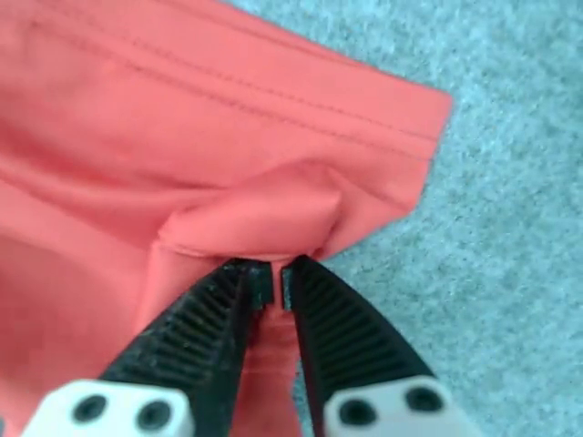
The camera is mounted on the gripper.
whats closer to the camera the point at (234, 127) or the point at (280, 411) -> the point at (234, 127)
distance the point at (280, 411) and the point at (234, 127)
Report lengths in millimeters. No need to be exact. -> roughly 92 millimeters
Between the point at (378, 304) and the point at (61, 32), which is nearer the lens? -> the point at (61, 32)
Compute the depth of the point at (518, 189) in camera coordinates. Report lengths in millimeters. No need to be exact. -> roughly 123 millimeters
